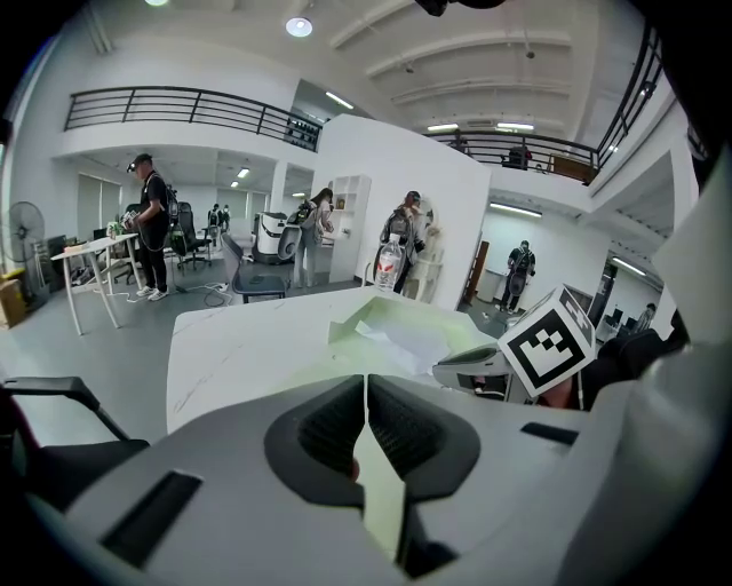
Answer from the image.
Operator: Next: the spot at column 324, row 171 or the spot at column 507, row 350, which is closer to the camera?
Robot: The spot at column 507, row 350 is closest.
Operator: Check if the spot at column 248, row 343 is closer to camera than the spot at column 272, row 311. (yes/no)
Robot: yes
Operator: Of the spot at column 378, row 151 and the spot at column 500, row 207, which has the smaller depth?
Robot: The spot at column 378, row 151 is closer to the camera.
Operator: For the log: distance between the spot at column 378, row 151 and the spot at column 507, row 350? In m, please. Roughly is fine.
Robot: Around 3.74 metres.
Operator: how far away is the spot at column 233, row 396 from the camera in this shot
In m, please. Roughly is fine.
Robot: It's about 0.18 metres away.
